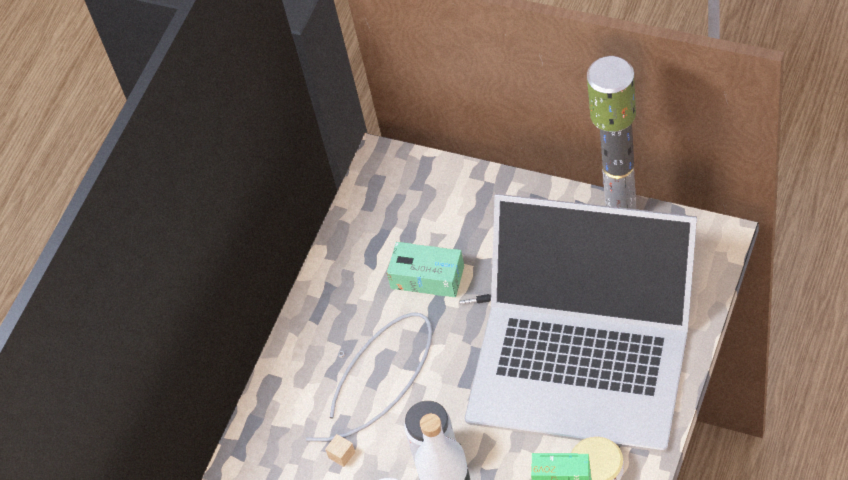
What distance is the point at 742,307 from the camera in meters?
3.554

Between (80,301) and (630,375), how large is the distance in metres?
0.907

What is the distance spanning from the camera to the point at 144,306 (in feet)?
9.607

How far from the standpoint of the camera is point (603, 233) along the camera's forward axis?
9.942ft

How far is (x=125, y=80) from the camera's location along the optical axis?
4.250 meters

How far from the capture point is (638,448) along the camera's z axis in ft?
9.721

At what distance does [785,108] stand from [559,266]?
1548 mm

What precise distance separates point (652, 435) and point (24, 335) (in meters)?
1.015

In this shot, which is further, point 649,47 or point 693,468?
point 693,468

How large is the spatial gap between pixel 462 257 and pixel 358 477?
1.419 ft

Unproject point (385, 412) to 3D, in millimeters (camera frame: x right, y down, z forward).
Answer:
(-64, 285, 3057)

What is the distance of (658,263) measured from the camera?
119.12 inches

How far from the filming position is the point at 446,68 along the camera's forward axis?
325.4 centimetres

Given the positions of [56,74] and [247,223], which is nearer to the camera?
[247,223]

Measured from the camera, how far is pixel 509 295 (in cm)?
311.8

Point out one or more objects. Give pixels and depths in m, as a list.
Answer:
- box (425,269): 3.147 m
- bottle (439,454): 2.745 m

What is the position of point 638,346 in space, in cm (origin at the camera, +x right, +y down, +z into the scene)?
(35.4, 17.6, 305.6)

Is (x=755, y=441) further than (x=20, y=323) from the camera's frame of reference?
Yes
